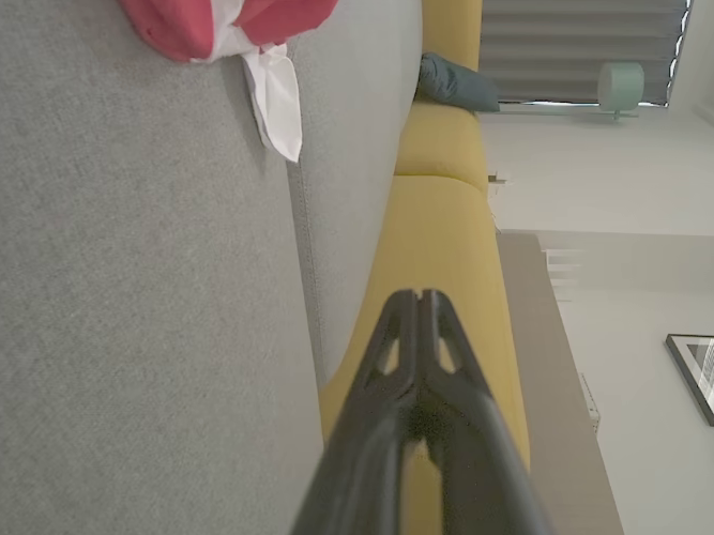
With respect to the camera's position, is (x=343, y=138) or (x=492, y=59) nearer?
(x=343, y=138)

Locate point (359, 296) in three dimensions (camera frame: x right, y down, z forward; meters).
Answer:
(0.006, 0.052, 0.940)

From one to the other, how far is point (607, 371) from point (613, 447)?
33.5 centimetres

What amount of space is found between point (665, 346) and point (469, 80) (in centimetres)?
147.5

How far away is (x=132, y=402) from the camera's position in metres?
0.221

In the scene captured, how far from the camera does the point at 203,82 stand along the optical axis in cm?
27.3

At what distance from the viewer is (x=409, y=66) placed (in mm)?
1867

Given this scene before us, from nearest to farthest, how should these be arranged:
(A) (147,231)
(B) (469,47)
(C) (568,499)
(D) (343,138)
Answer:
(A) (147,231) → (D) (343,138) → (C) (568,499) → (B) (469,47)

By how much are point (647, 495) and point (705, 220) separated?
1298 mm

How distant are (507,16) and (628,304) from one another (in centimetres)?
230.8

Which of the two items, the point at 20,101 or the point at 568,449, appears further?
the point at 568,449

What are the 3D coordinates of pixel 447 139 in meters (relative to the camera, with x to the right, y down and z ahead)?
(0.356, -0.500, 2.008)

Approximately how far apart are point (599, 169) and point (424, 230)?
5.292 feet

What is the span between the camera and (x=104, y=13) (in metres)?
0.196

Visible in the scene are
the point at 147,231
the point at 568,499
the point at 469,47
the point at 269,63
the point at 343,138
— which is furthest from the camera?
the point at 469,47

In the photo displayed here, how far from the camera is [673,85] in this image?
341.5cm

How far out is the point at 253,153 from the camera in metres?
0.347

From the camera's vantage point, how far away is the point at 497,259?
4.558 feet

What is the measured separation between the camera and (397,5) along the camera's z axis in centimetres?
154.0

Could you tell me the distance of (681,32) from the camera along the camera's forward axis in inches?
128.31

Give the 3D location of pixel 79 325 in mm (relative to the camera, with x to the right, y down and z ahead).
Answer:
(-95, 20, 191)

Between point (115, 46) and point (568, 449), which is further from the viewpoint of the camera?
point (568, 449)

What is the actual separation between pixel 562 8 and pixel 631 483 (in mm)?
3120
